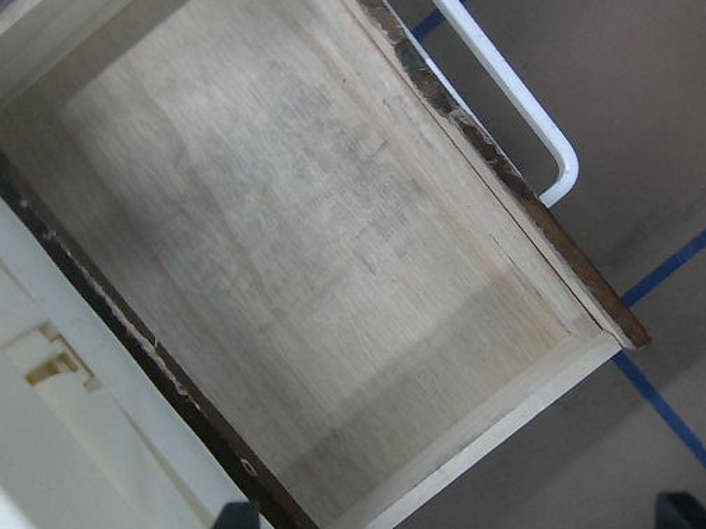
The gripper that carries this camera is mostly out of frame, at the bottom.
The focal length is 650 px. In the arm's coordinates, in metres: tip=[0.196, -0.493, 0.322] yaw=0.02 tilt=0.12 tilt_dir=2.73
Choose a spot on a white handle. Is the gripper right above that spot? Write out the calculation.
White handle: at (448, 6)
Spot straight below the gripper: (468, 360)
Error right in the image ≈ -0.007 m
Error up in the image ≈ 0.187 m
Image right, in the arm's axes = (cos(yaw), sin(yaw)) = (cos(0.02), sin(0.02)) = (1.000, 0.020)
Image up, in the arm's axes = (-sin(yaw), cos(yaw)) = (-0.020, 1.000)
Move = error right × image right + error up × image up = -0.007 × (1.000, 0.020) + 0.187 × (-0.020, 1.000) = (-0.011, 0.187) m
Target = tip + move = (0.196, -0.493) + (-0.011, 0.187) = (0.185, -0.306) m
Length of the move = √((-0.011)² + 0.187²) = 0.187 m
Lined up (within 0.02 m)? 0.187 ≥ 0.02, so no
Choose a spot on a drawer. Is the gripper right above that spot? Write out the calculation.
Drawer: at (211, 119)
Spot straight below the gripper: (468, 360)
Error right in the image ≈ -0.142 m
Error up in the image ≈ 0.139 m
Image right, in the arm's axes = (cos(yaw), sin(yaw)) = (cos(0.02), sin(0.02)) = (1.000, 0.020)
Image up, in the arm's axes = (-sin(yaw), cos(yaw)) = (-0.020, 1.000)
Move = error right × image right + error up × image up = -0.142 × (1.000, 0.020) + 0.139 × (-0.020, 1.000) = (-0.145, 0.136) m
Target = tip + move = (0.196, -0.493) + (-0.145, 0.136) = (0.051, -0.357) m
Length of the move = √((-0.145)² + 0.136²) = 0.199 m
Lined up (within 0.02 m)? 0.199 ≥ 0.02, so no
